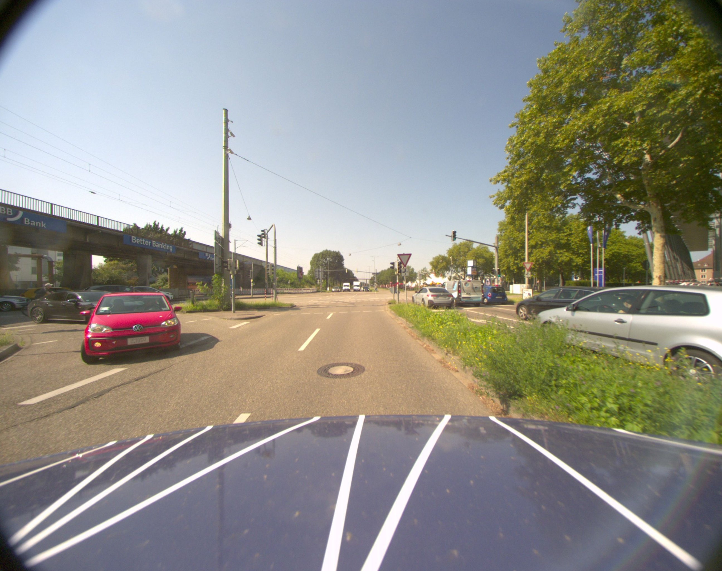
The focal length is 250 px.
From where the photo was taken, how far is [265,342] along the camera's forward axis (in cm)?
765

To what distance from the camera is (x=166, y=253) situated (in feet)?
99.3

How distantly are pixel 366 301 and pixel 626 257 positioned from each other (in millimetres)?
77851

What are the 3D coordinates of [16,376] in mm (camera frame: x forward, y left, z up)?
(5075, 6921, -1769)

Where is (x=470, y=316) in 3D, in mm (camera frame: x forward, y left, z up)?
(13252, -5676, -1454)

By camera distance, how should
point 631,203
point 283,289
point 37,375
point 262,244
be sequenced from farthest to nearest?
point 283,289 > point 262,244 > point 631,203 > point 37,375

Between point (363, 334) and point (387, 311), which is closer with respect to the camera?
point (363, 334)

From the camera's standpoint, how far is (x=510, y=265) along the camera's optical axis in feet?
153

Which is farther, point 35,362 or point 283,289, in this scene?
point 283,289

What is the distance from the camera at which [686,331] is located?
3.42 m

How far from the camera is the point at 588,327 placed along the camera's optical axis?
4.89 meters

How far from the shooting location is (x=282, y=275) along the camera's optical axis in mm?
55507

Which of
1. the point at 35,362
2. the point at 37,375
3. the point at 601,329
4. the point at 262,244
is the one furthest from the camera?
the point at 262,244

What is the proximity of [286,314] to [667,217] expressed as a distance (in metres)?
22.9

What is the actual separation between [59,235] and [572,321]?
103 ft

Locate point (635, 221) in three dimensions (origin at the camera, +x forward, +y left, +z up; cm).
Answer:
(1566, -1685, 411)

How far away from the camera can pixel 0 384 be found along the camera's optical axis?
4739 mm

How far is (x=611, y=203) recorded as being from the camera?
1641 cm

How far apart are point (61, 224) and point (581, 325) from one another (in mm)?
29981

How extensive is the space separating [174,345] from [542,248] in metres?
47.7

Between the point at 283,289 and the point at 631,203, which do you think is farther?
the point at 283,289

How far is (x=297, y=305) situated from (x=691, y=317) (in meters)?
19.5

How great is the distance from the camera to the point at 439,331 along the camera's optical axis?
693 centimetres
